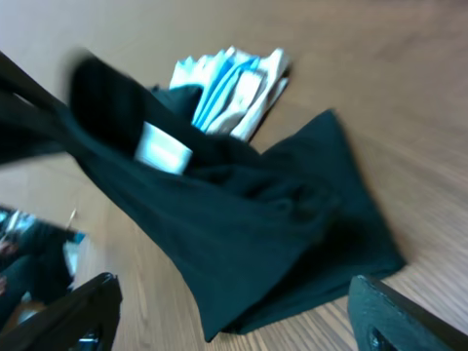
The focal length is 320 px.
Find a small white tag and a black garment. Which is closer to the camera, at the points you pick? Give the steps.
Small white tag: pixel (162, 152), depth: about 18.8 cm
Black garment: pixel (34, 271), depth: about 178.9 cm
Comparison: 18.8 < 178.9
Answer: small white tag
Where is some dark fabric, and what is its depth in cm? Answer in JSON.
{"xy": [266, 225], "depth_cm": 19.9}
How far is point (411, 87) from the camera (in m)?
0.300
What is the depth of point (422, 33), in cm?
32.1
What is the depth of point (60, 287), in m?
1.938
